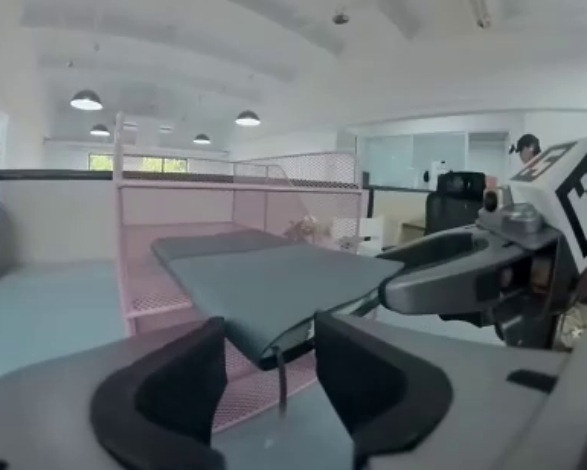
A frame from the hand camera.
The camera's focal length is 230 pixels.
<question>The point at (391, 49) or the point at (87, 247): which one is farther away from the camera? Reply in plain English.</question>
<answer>In terms of distance to the camera, between the point at (391, 49) and the point at (87, 247) the larger belongs to the point at (391, 49).</answer>
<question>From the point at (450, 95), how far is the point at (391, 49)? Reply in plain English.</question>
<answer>The point at (450, 95) and the point at (391, 49) are 1.27 metres apart.</answer>
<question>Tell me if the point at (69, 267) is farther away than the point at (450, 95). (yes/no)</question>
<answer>No</answer>
